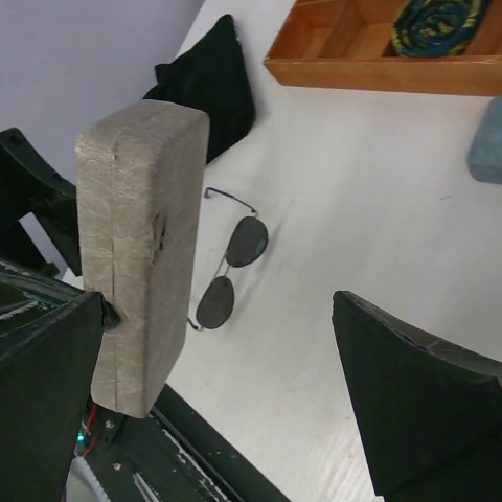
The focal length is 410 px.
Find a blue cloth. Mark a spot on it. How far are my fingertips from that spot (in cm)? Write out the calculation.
Where the fingertips would meet: at (217, 298), depth: about 14.9 cm
Blue cloth: at (433, 28), depth: about 38.6 cm
Forward = object depth - fingertip depth = 38.6 - 14.9 = 23.7 cm
Right of the fingertips: about 20.3 cm
Down from the fingertips: about -23.0 cm
Total distance = sqrt(forward^2 + right^2 + down^2) = sqrt(23.7^2 + 20.3^2 + (-23.0)^2) = 38.8 cm
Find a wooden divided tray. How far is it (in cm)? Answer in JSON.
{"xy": [333, 42], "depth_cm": 48.5}
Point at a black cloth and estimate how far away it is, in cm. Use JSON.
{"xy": [205, 78], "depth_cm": 62.1}
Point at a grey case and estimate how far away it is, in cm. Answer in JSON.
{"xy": [142, 156], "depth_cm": 14.1}
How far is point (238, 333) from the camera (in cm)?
46.4
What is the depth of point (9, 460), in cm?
8.3
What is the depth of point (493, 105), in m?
0.332
